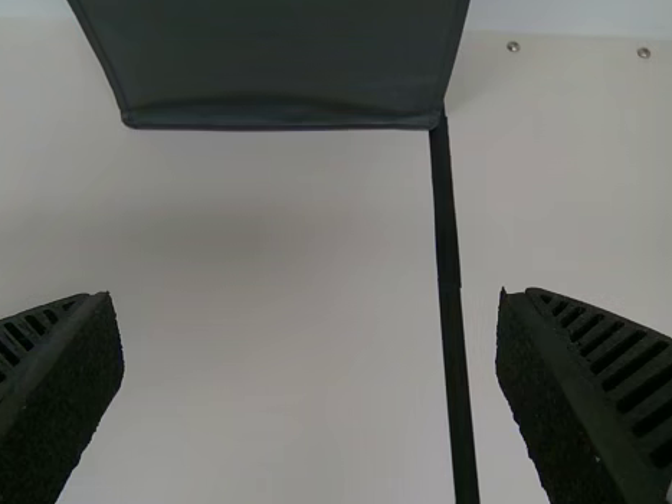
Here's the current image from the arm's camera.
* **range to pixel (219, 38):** 0.435 meters.
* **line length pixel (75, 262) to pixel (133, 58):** 0.173 meters.
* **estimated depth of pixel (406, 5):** 0.411 meters.
